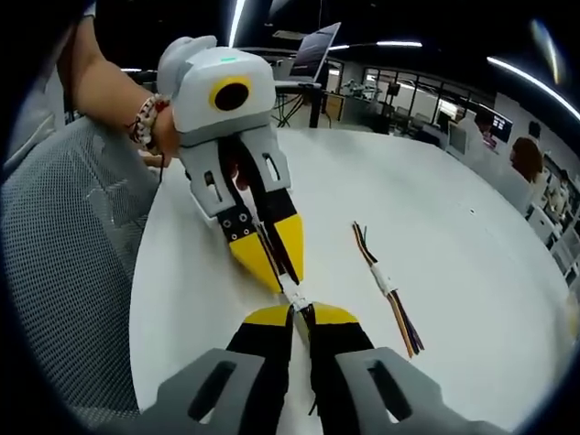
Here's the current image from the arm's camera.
From where this photo was taken, how far away is the point at (x=430, y=163), in mm? Return JSON.

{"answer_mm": 496}

what's the real distance the white housings at (x=294, y=298) to the point at (x=203, y=308)
Answer in mm. Return JSON.

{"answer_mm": 74}

From the camera, how far is the white housings at (x=294, y=298), in mm? Return JSON.

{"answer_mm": 130}

what depth is the point at (x=443, y=108) at
Answer in mm. Return JSON.

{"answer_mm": 3091}

quick q: the point at (x=318, y=78) under 1000 mm from the cam? Return JSON.

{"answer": true}

For my depth test, please say which of the point at (x=203, y=308) and the point at (x=395, y=129) is the farther object. Return JSON.

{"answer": "point at (x=395, y=129)"}

Give the depth of the point at (x=295, y=175) relative to the camera. Answer in mm. Return JSON.

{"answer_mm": 311}

Let me know the depth of the point at (x=318, y=84). Answer in mm. Return JSON.

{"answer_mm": 484}

